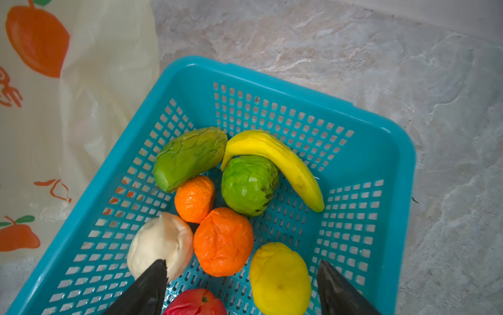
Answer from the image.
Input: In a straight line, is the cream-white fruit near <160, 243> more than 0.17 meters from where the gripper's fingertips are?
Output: No.
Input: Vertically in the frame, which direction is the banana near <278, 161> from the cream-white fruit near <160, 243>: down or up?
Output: Up.
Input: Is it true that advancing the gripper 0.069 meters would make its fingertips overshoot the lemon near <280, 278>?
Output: Yes.
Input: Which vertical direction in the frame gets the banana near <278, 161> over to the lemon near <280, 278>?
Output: Down.
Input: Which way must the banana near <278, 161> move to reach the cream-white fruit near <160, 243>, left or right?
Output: Left.
